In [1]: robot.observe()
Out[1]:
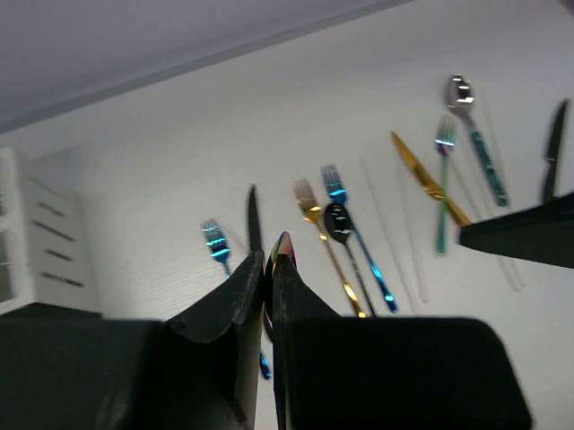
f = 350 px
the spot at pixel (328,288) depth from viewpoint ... 45.0 centimetres
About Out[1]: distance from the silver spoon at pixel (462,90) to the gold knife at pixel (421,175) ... 16.0 centimetres
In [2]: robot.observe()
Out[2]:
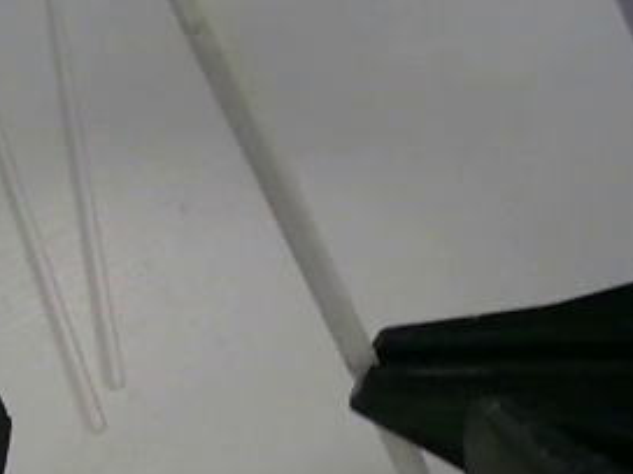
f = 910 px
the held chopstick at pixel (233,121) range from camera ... 48.0 centimetres
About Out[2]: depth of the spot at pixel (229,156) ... 47.4 centimetres
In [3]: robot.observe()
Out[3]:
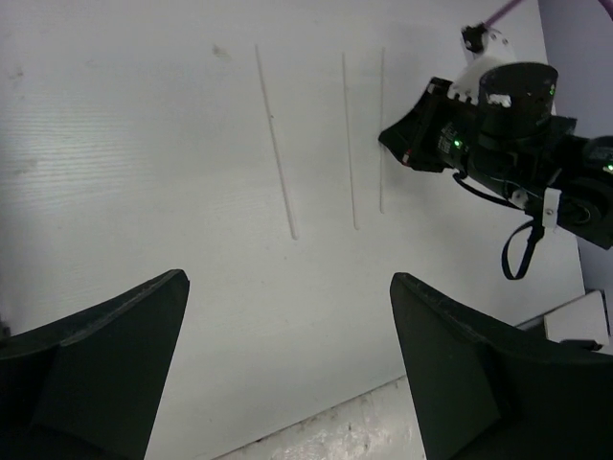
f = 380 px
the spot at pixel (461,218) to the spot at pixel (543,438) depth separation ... 50.4 centimetres
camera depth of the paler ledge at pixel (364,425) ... 47.3 centimetres
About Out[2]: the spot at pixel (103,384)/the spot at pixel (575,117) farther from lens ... the spot at pixel (575,117)
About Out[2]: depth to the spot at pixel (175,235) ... 44.7 centimetres
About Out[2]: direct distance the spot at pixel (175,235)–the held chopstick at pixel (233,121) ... 7.3 centimetres
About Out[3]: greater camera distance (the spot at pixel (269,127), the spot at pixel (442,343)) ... the spot at pixel (269,127)
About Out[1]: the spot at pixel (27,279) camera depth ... 33.6 centimetres
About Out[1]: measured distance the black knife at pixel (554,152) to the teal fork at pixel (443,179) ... 16.8 centimetres
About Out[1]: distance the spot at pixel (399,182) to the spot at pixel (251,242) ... 22.4 centimetres
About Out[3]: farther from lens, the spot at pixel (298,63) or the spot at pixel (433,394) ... the spot at pixel (298,63)
